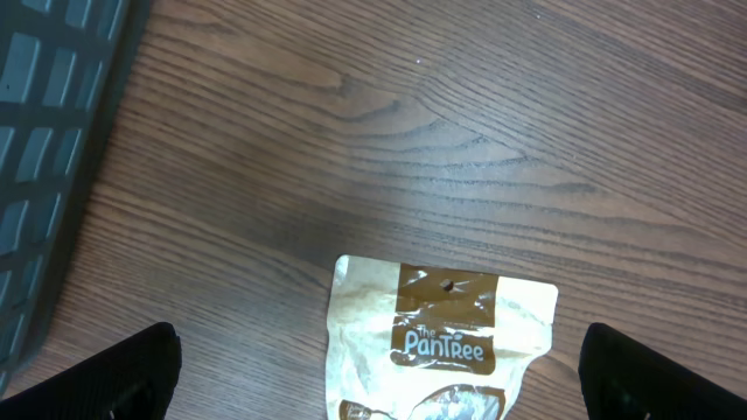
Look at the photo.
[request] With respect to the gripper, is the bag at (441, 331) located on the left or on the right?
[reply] Right.
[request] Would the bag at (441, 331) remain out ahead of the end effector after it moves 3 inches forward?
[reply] Yep.
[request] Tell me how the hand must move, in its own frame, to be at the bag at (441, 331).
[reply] Right: 1.9 inches, down: 4.9 inches, forward: 5.3 inches.
